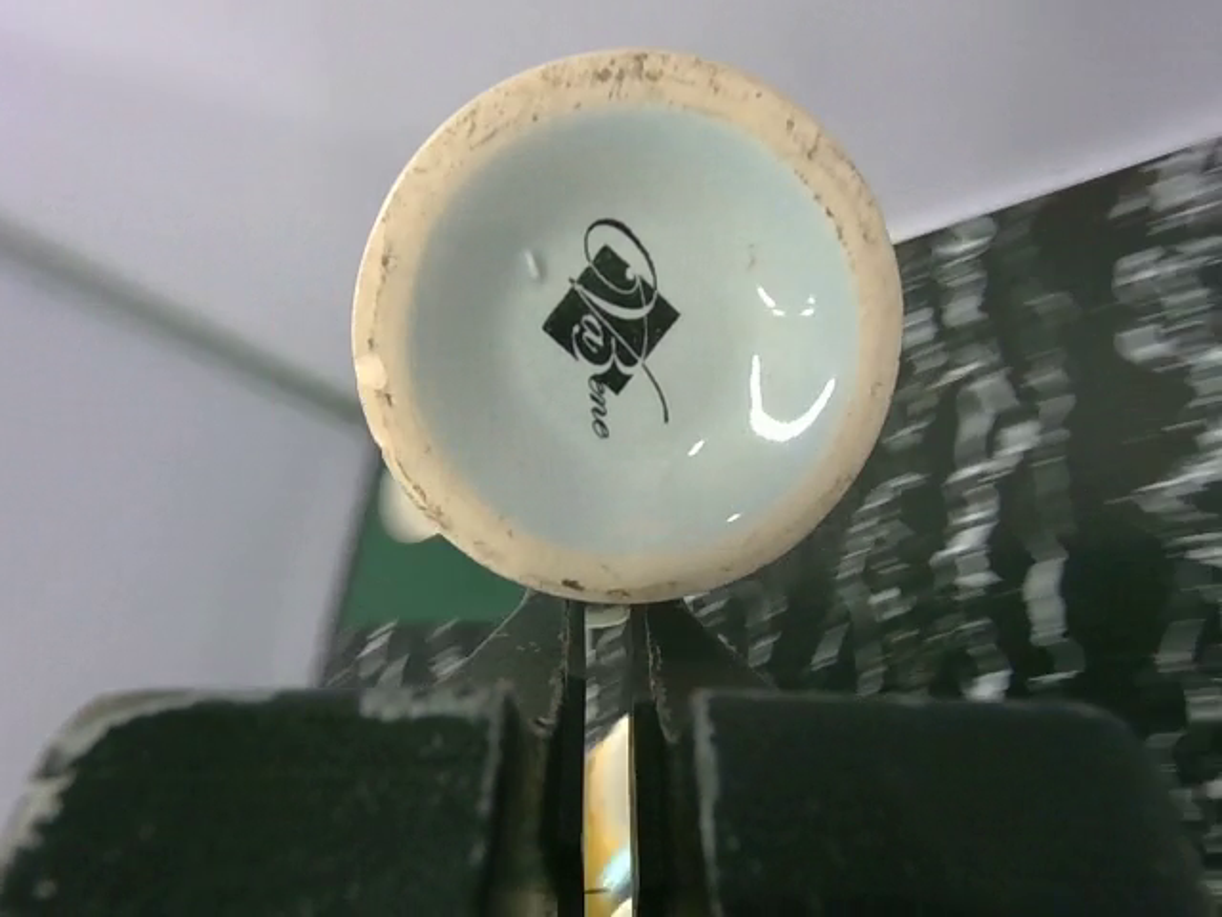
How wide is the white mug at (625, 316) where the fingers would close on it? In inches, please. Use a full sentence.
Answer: The breadth of the white mug at (625, 316) is about 3.3 inches.
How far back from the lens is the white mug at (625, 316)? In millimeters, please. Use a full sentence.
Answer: Looking through the camera, the white mug at (625, 316) is about 125 millimeters away.
